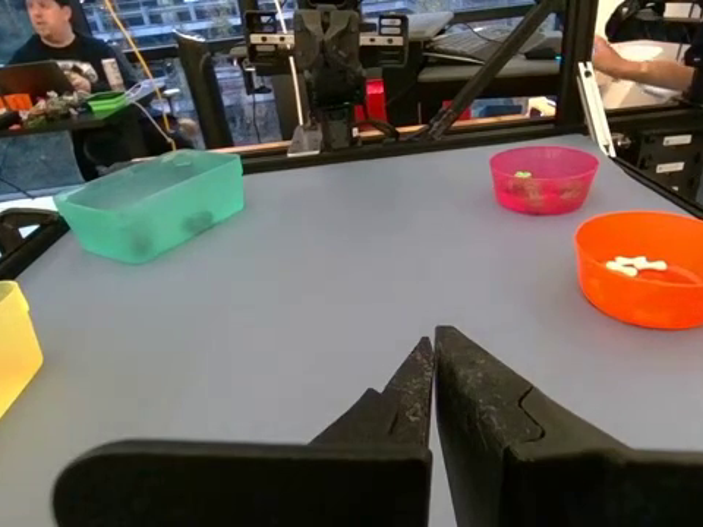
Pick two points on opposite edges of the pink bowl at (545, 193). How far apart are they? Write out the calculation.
True size ≈ 10.5 cm
Edges: (492, 180), (593, 180)
Size in pixels = 593 - 492 = 101 px
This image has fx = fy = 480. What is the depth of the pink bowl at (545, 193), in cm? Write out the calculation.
Depth = focal length · true size / size in pixels = 480 · 10.5 / 101 = 49.9 cm
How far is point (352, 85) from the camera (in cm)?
67.8
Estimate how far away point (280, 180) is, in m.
0.692
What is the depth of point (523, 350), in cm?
33.4
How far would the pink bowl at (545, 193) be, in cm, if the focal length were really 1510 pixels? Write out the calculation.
Depth = focal length · true size / size in pixels = 1510 · 10.5 / 101 = 157.0 cm
